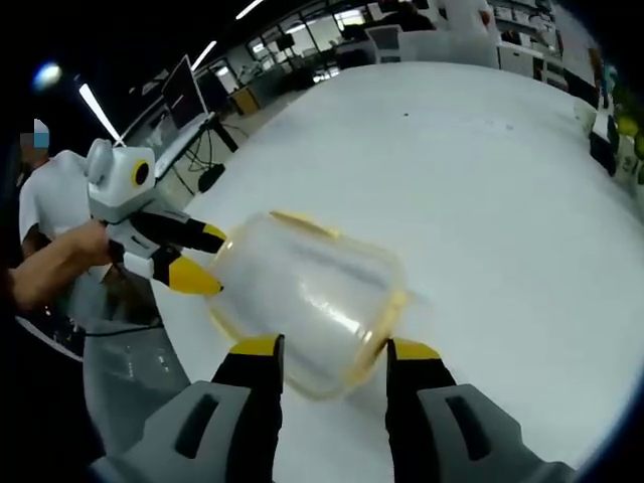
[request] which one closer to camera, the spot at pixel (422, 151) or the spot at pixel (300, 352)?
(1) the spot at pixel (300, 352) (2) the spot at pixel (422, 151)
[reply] 1
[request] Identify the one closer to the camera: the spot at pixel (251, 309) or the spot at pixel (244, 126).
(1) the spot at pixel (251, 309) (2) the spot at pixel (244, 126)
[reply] 1
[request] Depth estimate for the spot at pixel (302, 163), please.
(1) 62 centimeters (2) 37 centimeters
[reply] 2
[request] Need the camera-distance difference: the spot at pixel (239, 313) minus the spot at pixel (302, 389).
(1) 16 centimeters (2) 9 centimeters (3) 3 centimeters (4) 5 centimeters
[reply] 4
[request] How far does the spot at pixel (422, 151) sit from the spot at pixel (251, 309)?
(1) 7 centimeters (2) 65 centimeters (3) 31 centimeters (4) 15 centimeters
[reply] 3
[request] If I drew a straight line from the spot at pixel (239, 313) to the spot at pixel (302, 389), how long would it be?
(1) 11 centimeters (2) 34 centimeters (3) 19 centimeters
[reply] 1
